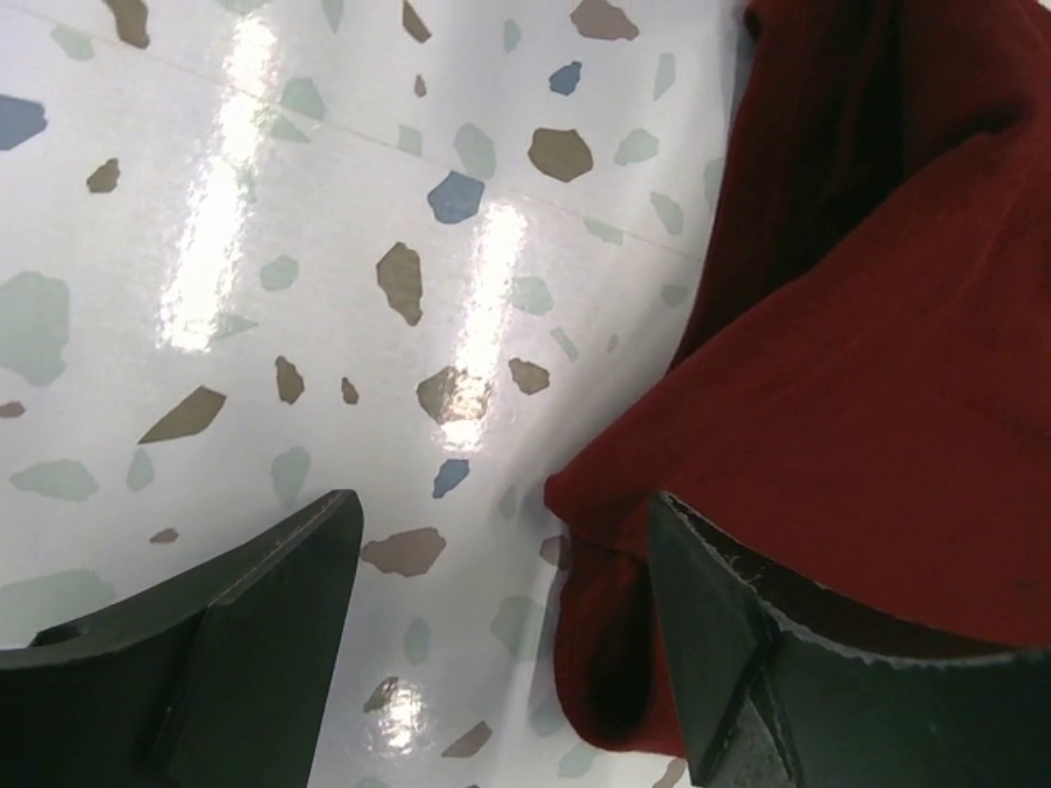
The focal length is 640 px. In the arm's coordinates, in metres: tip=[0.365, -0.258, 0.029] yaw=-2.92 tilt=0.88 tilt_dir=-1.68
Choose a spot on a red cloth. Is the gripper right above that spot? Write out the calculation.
Red cloth: at (848, 411)
Where the gripper would land: (477, 492)
Gap right in the picture ≈ 0.105 m
Gap up in the picture ≈ 0.021 m
Picture right, in the arm's axes = (cos(yaw), sin(yaw)) = (cos(-2.92), sin(-2.92)) = (-0.976, -0.220)
Picture up, in the arm's axes = (-sin(yaw), cos(yaw)) = (0.220, -0.976)
Move = gap right * picture right + gap up * picture up = 0.105 * (-0.976, -0.220) + 0.021 * (0.220, -0.976) = (-0.098, -0.044) m
New position = tip + move = (0.365, -0.258) + (-0.098, -0.044) = (0.267, -0.302) m
Distance to move = sqrt((-0.098)^2 + (-0.044)^2) = 0.107 m
Lined up (within 0.02 m)? 0.107 >= 0.02, so no
